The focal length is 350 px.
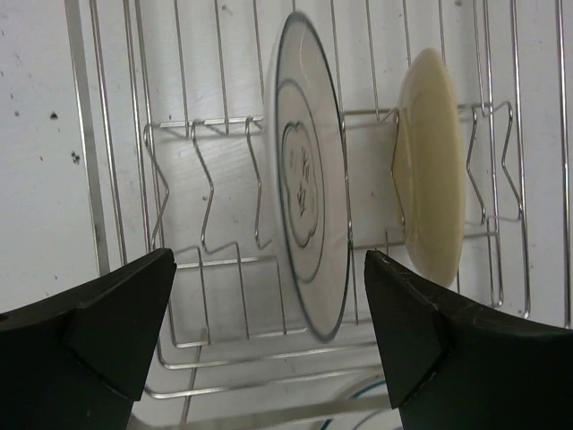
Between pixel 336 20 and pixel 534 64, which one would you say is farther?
pixel 534 64

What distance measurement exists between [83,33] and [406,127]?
0.260 m

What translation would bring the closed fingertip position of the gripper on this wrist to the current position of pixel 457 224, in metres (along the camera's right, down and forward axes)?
(0.089, -0.014, 0.015)

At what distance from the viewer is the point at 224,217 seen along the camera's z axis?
0.973ft

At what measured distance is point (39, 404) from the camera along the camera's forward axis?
0.232 ft

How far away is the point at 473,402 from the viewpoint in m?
0.069

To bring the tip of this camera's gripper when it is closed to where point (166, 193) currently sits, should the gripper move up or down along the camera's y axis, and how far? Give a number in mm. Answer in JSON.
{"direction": "up", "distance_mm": 37}

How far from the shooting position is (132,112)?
0.934ft

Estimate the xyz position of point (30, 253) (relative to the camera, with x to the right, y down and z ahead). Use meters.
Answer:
(-0.202, 0.028, 0.282)

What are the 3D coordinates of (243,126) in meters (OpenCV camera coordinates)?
(-0.030, -0.077, 0.295)

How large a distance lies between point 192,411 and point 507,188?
0.348m

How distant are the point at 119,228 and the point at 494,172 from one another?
1.101 feet

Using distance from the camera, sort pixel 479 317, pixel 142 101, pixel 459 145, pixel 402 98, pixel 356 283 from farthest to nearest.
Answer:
pixel 356 283, pixel 142 101, pixel 402 98, pixel 459 145, pixel 479 317

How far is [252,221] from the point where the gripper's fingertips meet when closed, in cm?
15.2

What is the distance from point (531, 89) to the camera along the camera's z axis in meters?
0.322

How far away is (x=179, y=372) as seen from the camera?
0.979 ft

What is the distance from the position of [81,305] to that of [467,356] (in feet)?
0.287

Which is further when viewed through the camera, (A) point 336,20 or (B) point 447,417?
(A) point 336,20

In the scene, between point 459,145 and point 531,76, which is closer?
point 459,145

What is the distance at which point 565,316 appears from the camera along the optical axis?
0.336 m

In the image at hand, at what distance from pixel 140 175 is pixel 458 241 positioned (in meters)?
0.238

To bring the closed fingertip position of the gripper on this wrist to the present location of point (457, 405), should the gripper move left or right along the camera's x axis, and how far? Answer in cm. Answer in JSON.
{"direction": "right", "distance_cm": 4.3}

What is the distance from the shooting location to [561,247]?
333 mm

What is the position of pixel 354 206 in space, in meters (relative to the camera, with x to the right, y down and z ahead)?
(0.065, -0.010, 0.308)

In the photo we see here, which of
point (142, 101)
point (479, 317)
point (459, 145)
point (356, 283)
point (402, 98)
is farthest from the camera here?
point (356, 283)

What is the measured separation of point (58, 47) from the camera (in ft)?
0.907

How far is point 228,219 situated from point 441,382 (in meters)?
0.235
